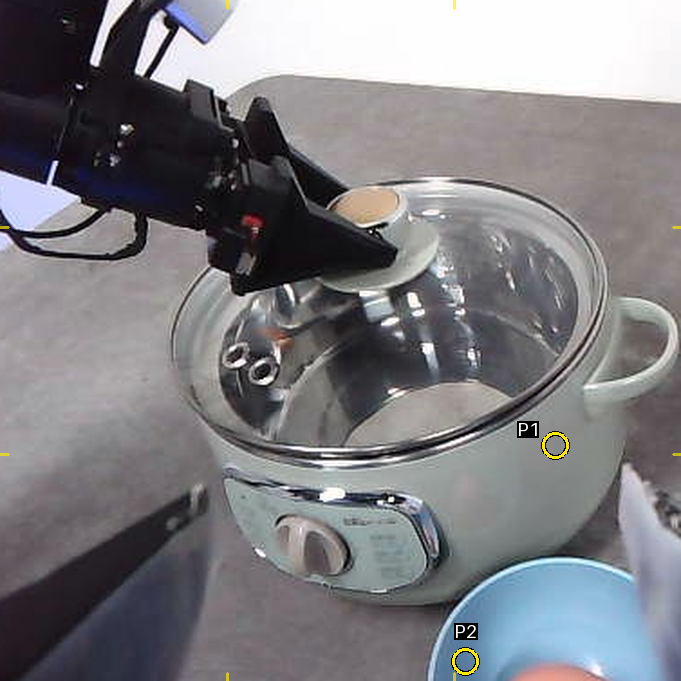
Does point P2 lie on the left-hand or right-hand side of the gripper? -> Right
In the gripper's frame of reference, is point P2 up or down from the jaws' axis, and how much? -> 20.5 centimetres down
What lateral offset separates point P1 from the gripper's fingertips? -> 6.3 centimetres to the right
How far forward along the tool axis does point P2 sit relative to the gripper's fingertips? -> 19.2 centimetres
